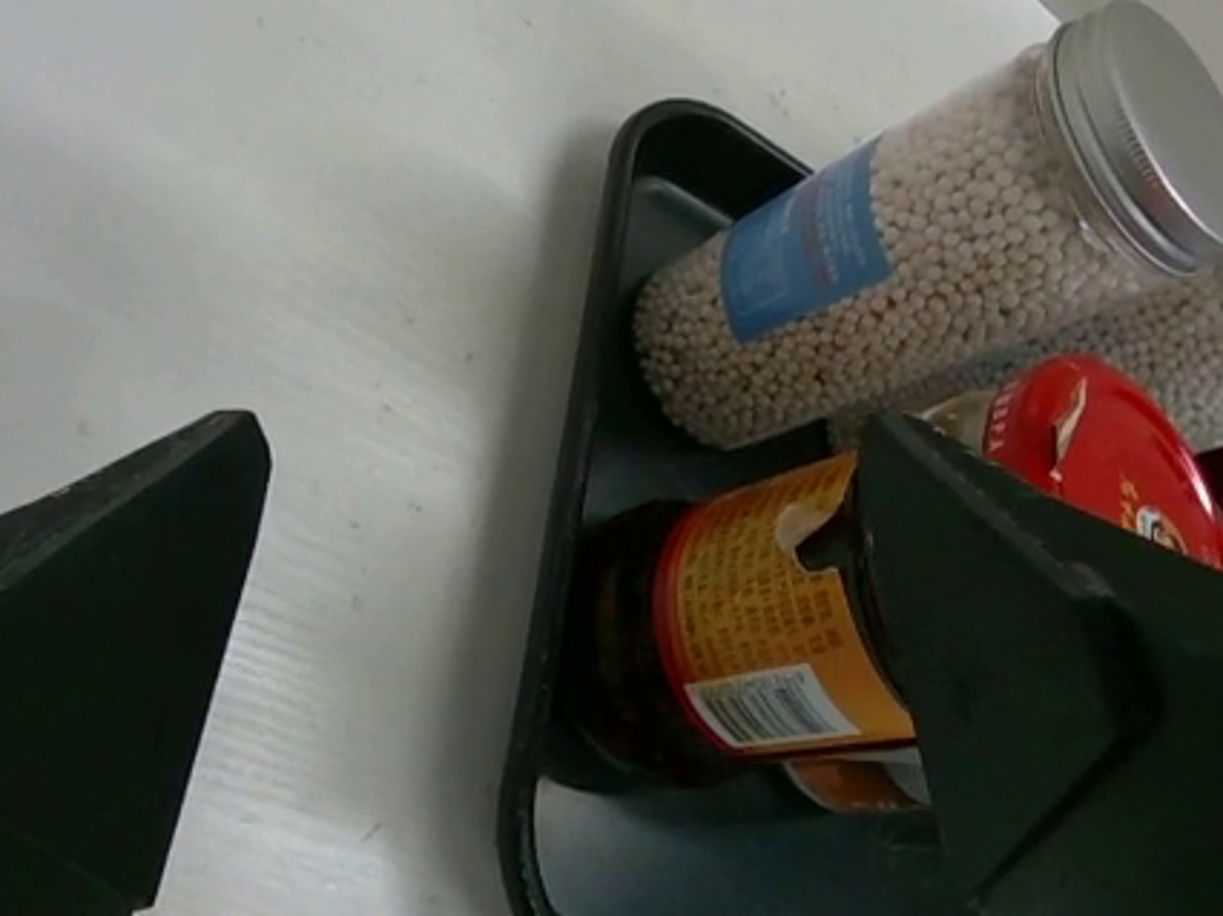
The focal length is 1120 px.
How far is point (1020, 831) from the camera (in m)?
0.09
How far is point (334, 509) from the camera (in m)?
0.24
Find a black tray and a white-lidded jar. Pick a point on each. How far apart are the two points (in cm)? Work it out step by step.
Black tray: at (661, 888), depth: about 26.1 cm
White-lidded jar: at (1083, 182), depth: about 21.5 cm
Gap across the image: about 17.8 cm
Depth gap = 26.1 - 21.5 = 4.6 cm
Distance = sqrt(gap across the image^2 + depth gap^2) = sqrt(17.8^2 + 4.6^2) = 18.4 cm
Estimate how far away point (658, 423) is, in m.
0.31
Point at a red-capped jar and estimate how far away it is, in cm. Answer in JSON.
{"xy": [724, 650], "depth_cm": 21.9}
